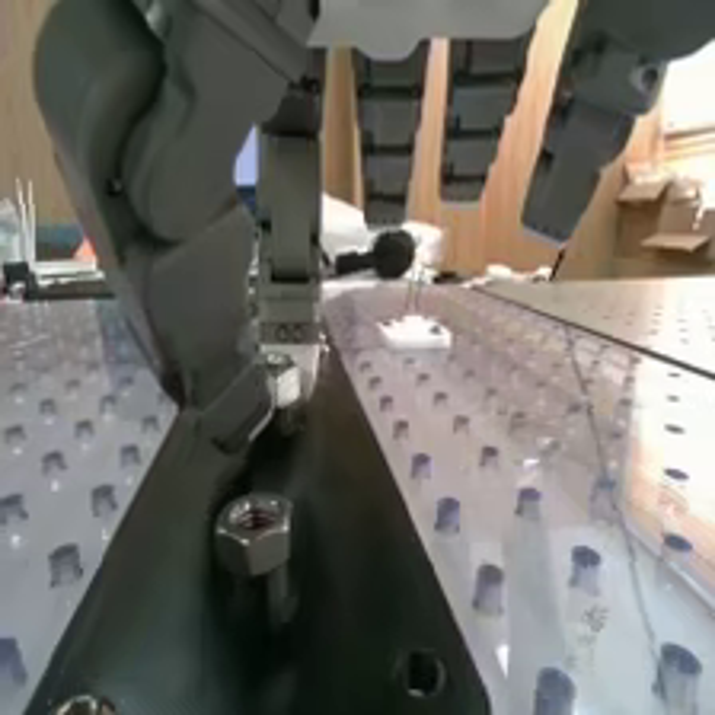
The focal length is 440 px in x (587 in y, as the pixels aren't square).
Prompt: Camera distance of point (x=639, y=493) (inches)?
Response: roughly 5.0 inches

Prompt: From this vantage point, how far off is the black plate at (x=343, y=560) (inches)?
Response: roughly 3.6 inches

Prompt: The metal nut at (x=285, y=381) — depth (inches)?
Response: roughly 5.6 inches

